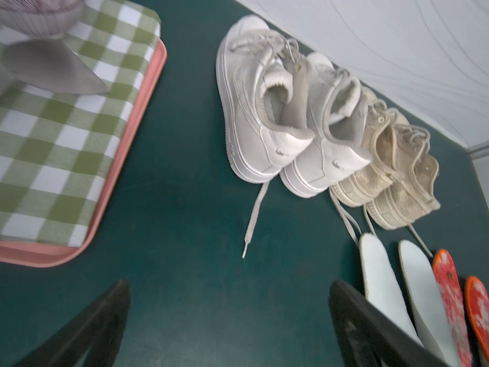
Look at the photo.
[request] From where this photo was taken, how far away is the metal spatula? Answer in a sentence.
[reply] Judging by eye, the metal spatula is 21.6 cm from the camera.
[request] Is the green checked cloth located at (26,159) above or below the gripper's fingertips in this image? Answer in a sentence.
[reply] In the image, the green checked cloth located at (26,159) is above the gripper's fingertips.
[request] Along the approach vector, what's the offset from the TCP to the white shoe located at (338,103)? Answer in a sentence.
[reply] The approach depth from the fingertips to the white shoe located at (338,103) is about 23.4 cm.
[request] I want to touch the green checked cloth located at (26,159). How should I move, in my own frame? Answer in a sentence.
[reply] Relative to the gripper's fingertips, the green checked cloth is positioned 19.5 cm to the left, 1.6 cm up and 11.9 cm forward.
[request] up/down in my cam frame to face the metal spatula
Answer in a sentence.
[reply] In the camera picture, the vertical way to aim at the metal spatula is up.
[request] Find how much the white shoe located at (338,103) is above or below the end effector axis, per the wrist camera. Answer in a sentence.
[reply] The gripper-frame vertical offset from the gripper line to the white shoe located at (338,103) comes out to 4.7 cm up.
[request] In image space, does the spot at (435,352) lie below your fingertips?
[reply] Yes.
